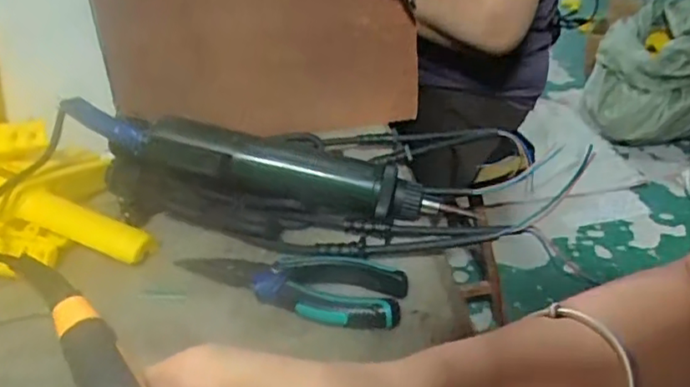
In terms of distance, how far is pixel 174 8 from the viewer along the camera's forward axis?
20.16 inches

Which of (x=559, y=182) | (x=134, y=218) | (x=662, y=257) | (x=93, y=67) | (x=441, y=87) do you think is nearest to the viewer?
(x=134, y=218)

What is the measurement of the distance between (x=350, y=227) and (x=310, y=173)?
0.050m

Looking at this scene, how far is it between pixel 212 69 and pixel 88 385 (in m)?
0.392

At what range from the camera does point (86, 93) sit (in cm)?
56.7

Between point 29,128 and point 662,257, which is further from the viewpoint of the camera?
point 662,257

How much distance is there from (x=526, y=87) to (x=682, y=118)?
117.1 centimetres

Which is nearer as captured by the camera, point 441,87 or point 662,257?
point 441,87

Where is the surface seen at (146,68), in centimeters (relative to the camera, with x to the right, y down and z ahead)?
(-18.9, -11.9, 56.8)

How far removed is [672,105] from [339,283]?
193.2cm

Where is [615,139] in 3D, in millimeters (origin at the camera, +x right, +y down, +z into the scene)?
(943, -188, 2079)

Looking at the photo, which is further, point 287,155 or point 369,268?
point 287,155

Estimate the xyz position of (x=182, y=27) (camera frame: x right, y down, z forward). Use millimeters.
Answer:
(-142, -146, 521)

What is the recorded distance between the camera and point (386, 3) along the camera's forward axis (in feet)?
1.663

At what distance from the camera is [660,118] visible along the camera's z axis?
195.7cm

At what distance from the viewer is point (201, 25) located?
52.1 cm

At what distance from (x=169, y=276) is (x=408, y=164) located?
0.222 meters

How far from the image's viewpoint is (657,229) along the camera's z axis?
1.725m

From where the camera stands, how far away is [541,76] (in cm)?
116.3

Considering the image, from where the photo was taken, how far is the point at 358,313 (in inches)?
13.80

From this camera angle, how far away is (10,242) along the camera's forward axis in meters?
0.438

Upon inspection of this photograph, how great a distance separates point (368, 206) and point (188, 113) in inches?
10.01

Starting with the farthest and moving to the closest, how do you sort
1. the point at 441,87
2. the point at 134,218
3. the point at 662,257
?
the point at 662,257 > the point at 441,87 > the point at 134,218
